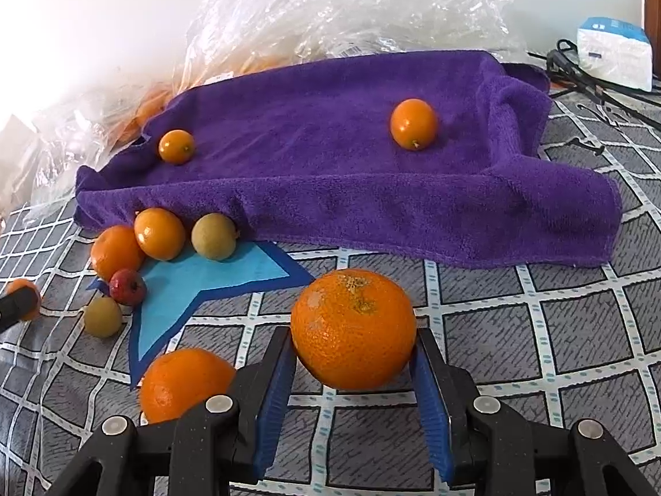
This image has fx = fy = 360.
Q: Suppose the small red fruit at pixel <126, 287> and the large orange at pixel <353, 321> swapped positions. From the camera's view, which side of the small red fruit at pixel <126, 287> would the large orange at pixel <353, 321> sit on, right or left?
A) right B) left
A: B)
Q: To make the large orange at pixel <353, 321> bump the small red fruit at pixel <126, 287> by a sideways shove, should the shove go leftward or rightward, as the camera sees it?
A) leftward B) rightward
A: A)
